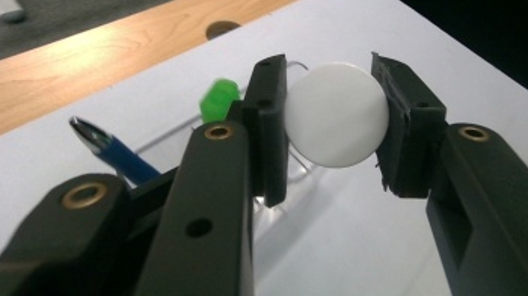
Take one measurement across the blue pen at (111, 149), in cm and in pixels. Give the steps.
Physical size ≈ 1.0 cm
Endpoints: (103, 160), (118, 141)
Apparent size = √((118 - 103)² + (160 - 141)²) = 24 px
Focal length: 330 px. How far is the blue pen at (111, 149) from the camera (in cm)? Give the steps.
Depth = focal length · physical size / apparent size = 330 · 1.0 / 24 = 13.8 cm
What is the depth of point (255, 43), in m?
0.37
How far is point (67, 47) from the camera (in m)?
0.34
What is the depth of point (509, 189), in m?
0.06
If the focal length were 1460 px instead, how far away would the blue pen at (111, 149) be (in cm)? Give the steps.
Depth = focal length · physical size / apparent size = 1460 · 1.0 / 24 = 60.8 cm
